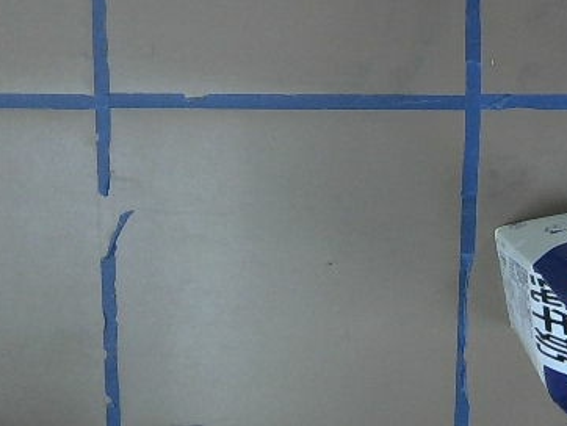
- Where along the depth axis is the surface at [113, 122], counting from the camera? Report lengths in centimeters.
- 49.1 cm.
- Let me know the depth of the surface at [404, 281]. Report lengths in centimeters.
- 48.6 cm.
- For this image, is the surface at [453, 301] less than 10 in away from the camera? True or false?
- False.
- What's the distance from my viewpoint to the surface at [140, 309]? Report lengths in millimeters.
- 514 mm.
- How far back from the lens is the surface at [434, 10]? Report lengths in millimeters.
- 450 mm.
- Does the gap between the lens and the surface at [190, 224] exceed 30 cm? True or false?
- True.
